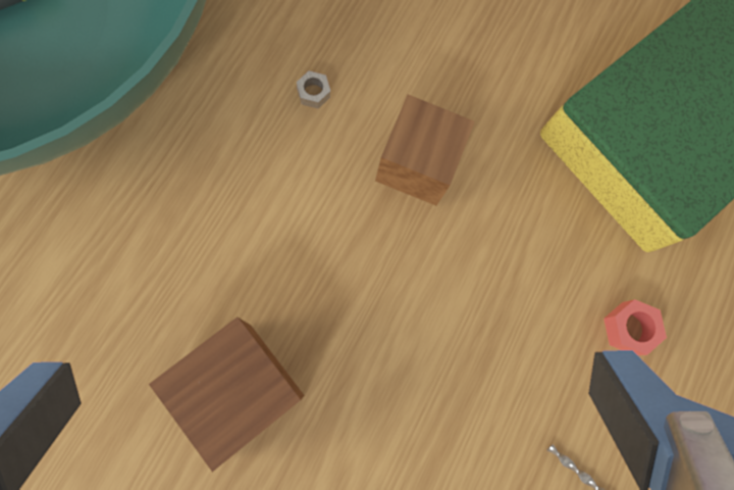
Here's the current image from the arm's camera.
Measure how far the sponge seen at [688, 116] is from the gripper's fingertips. 19.1cm
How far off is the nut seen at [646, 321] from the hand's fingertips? 17.1cm
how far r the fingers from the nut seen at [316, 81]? 16.7cm
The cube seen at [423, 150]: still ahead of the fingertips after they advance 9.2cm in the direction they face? Yep
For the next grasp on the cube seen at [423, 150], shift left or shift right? Right
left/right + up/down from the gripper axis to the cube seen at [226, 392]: Left: 4.0cm, down: 5.0cm
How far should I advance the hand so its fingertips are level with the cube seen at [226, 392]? 6.0cm
